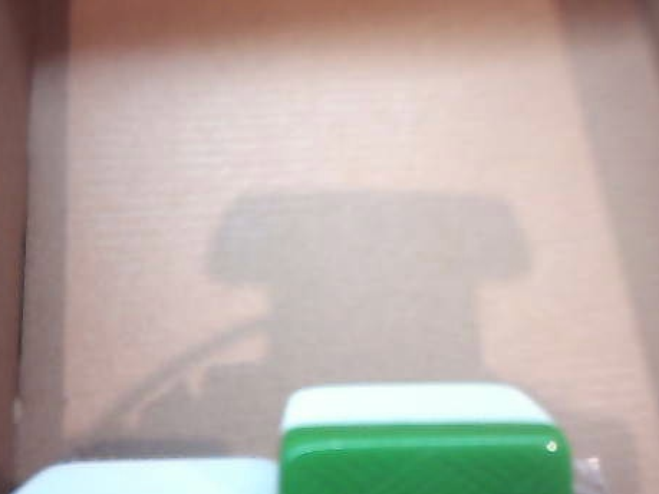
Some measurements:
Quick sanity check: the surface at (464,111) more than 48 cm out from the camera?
No
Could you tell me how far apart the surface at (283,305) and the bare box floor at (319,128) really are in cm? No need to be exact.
5
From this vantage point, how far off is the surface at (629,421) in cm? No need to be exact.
17
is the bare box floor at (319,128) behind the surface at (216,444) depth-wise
Yes
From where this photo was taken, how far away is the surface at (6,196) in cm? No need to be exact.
16
